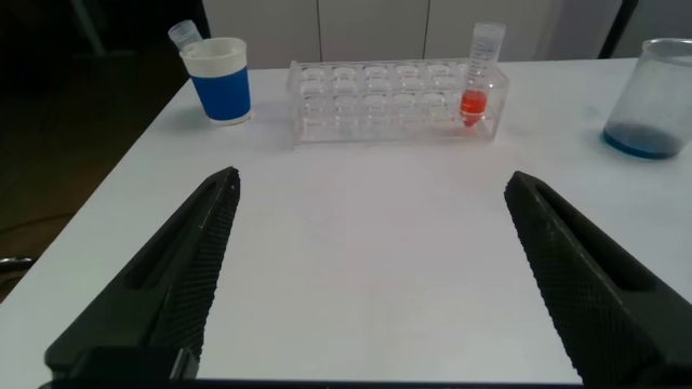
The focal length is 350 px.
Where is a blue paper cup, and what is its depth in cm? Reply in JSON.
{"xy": [214, 58], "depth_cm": 39.5}
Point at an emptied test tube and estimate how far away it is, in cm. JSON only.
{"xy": [489, 31], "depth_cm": 34.5}
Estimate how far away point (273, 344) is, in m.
0.234
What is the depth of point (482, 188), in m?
0.349
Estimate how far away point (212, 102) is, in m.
0.434
